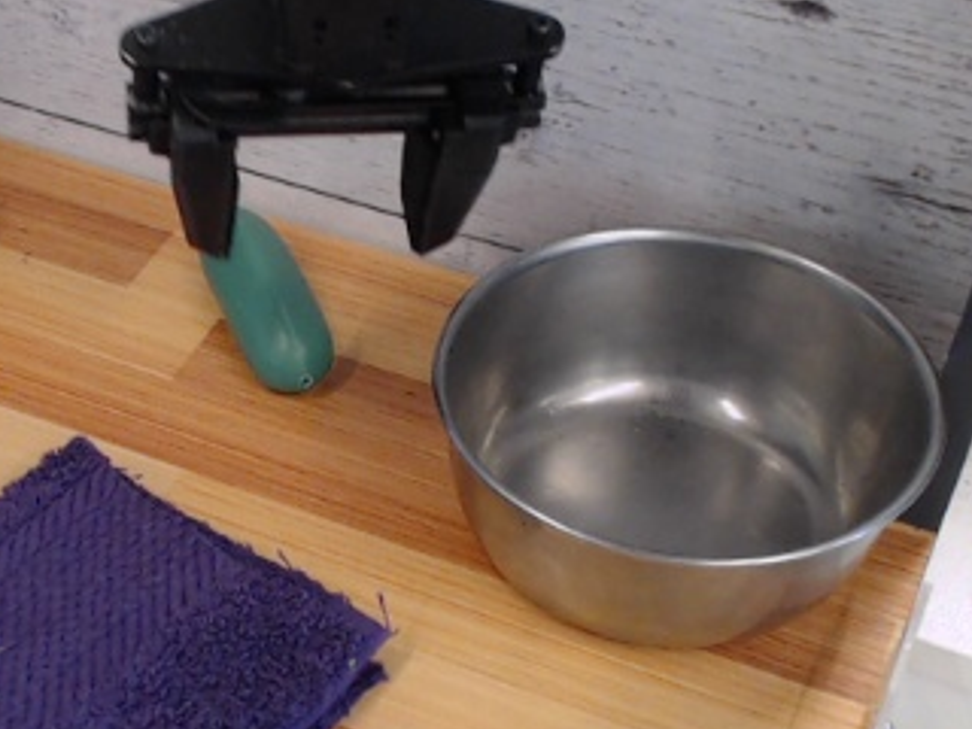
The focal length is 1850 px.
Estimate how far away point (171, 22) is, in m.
0.427
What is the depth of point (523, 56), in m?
0.429
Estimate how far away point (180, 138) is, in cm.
43.3
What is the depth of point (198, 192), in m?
0.450
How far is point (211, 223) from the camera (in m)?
0.461
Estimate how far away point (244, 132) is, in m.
0.446
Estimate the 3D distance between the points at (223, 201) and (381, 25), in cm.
6.5
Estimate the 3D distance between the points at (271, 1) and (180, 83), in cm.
2.9
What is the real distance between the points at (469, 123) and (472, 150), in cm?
0.9
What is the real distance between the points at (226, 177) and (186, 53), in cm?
3.4
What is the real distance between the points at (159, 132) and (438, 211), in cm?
7.4
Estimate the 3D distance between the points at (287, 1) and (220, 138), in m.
0.036
